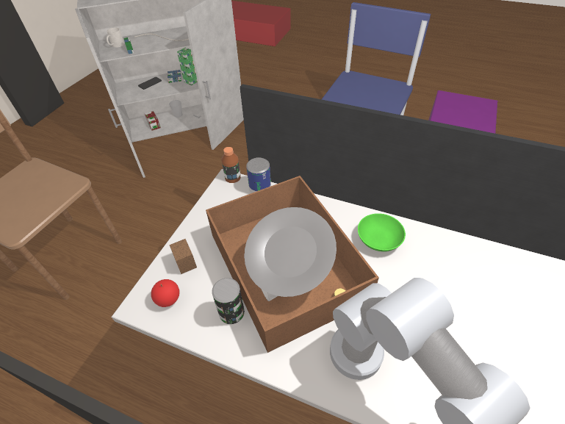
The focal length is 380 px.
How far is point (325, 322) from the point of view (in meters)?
0.953

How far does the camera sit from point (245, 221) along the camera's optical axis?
3.839 feet

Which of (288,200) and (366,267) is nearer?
(366,267)

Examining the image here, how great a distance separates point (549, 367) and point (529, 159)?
58.1 centimetres

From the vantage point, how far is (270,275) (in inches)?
37.50

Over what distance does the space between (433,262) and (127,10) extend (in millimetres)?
2345

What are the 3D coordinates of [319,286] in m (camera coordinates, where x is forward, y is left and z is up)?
(1.027, -0.101, -0.203)

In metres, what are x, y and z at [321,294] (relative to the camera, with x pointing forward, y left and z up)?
(1.012, -0.104, -0.220)

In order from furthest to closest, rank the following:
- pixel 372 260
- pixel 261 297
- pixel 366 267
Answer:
pixel 372 260
pixel 261 297
pixel 366 267

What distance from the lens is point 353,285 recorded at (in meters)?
1.028

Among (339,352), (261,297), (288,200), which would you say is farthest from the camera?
(288,200)

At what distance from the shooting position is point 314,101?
126.6 cm

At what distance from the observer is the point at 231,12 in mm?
2259

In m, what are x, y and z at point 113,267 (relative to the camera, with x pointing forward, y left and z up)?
(1.987, 0.889, -0.291)

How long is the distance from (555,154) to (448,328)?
596mm

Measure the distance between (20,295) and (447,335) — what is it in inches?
80.40

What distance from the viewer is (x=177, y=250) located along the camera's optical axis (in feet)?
3.403

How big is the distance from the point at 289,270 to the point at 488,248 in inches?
23.57

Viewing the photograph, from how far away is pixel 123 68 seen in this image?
2.590 m

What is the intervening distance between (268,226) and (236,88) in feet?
6.027

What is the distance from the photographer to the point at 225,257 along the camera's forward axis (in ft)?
3.340

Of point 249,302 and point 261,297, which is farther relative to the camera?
point 261,297

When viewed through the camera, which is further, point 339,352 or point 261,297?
point 261,297
